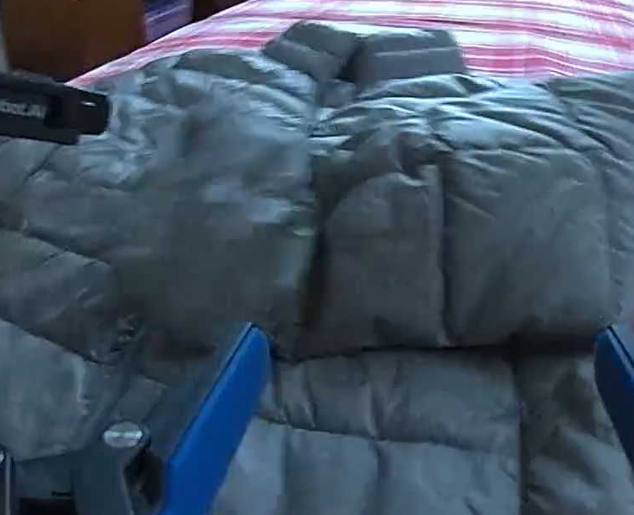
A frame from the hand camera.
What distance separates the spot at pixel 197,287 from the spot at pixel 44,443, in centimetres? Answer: 10.6 cm
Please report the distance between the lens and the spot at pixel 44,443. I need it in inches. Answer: 7.7 in
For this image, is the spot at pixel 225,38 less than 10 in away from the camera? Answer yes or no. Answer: no
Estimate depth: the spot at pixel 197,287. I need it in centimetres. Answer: 24.2 cm
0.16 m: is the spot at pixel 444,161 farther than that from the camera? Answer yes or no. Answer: yes
